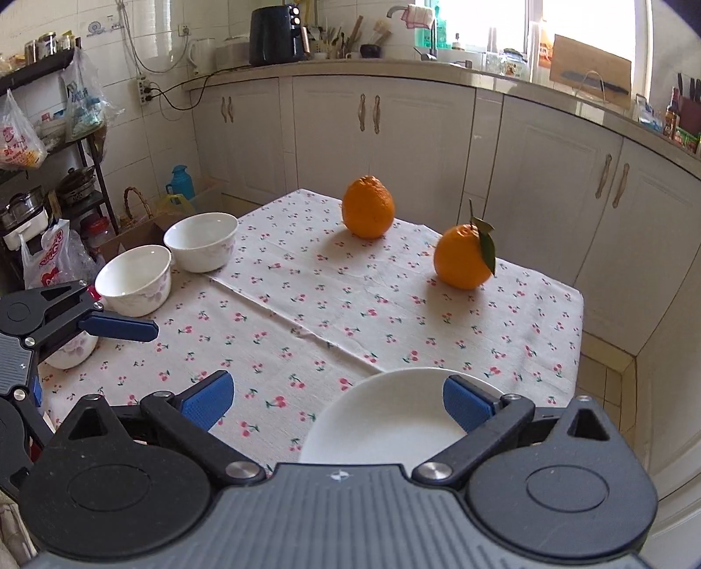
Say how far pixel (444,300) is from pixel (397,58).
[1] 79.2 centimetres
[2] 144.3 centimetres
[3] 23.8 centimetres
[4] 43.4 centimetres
2
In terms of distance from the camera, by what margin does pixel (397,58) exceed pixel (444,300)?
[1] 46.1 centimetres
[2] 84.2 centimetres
2
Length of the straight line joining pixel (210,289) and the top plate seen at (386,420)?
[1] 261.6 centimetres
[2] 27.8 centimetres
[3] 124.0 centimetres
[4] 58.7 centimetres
2
